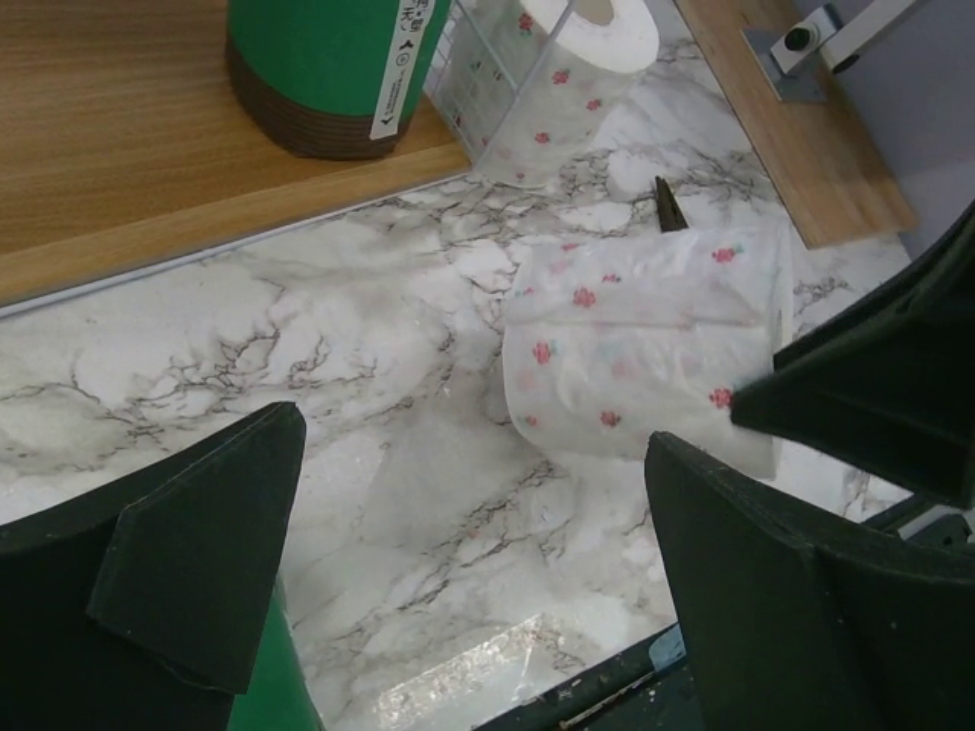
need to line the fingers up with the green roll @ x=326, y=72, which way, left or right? left
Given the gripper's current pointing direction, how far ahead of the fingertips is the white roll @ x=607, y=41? about 29.9 cm
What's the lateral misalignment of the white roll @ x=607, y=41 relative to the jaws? 7.6 cm to the right
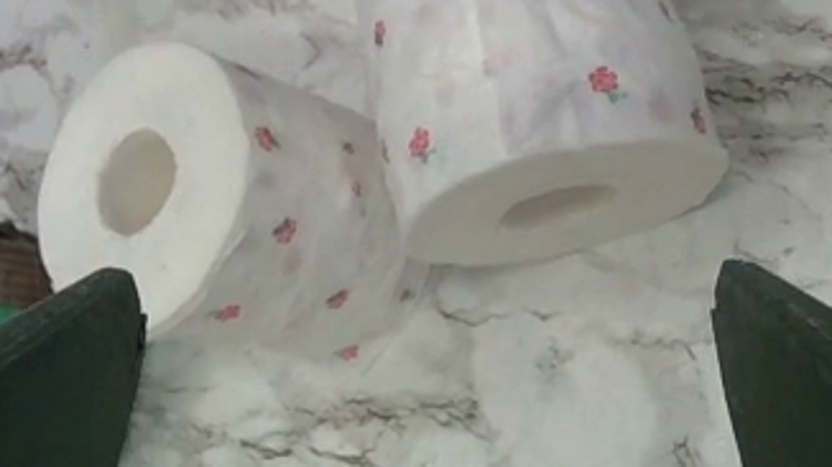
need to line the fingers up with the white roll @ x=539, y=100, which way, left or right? right
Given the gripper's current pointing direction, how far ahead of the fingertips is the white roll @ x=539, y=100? about 11.5 cm
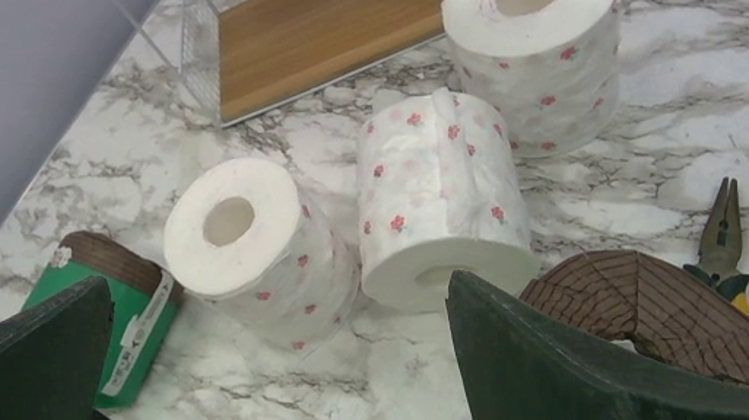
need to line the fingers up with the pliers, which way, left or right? right
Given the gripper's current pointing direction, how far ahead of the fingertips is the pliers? about 12.6 cm
